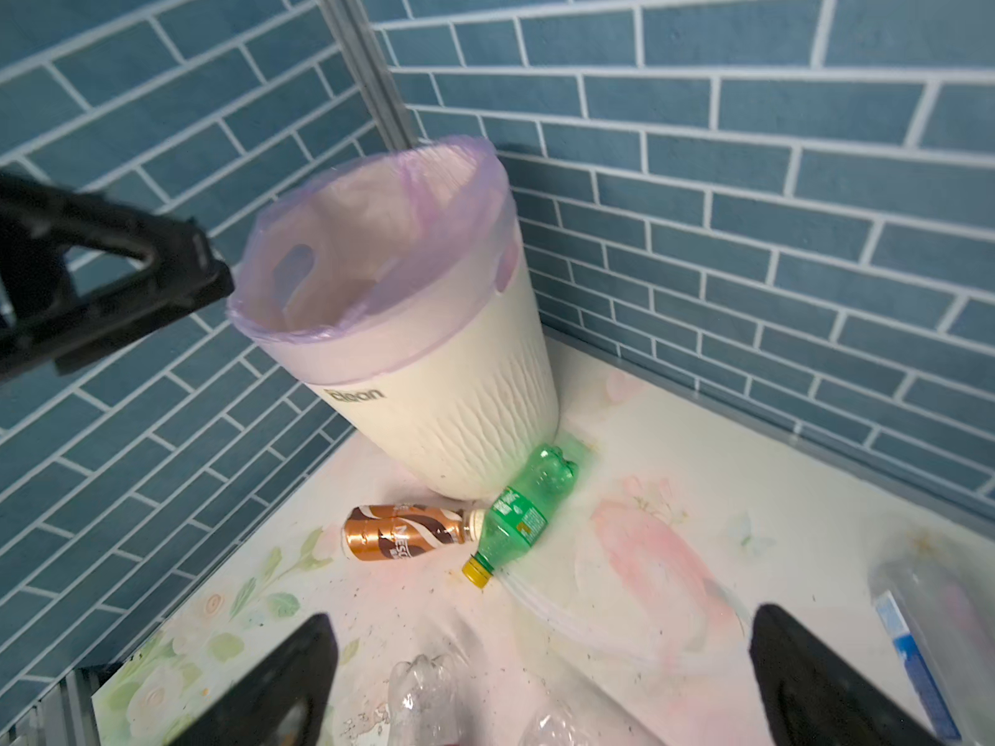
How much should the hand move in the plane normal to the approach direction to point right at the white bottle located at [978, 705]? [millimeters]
Move 308 mm right and 226 mm down.
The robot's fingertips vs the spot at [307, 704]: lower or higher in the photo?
In the photo, the robot's fingertips appear higher than the spot at [307, 704].
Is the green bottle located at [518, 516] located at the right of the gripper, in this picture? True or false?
false
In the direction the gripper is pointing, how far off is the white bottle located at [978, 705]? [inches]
Approx. 4.0 in.
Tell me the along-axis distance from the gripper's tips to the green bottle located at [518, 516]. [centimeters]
Estimated 28.0 cm.
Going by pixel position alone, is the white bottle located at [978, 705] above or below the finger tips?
The white bottle located at [978, 705] appears below the finger tips in the picture.
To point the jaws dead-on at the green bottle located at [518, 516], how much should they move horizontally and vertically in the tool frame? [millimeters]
Shift 18 mm left and 225 mm down.
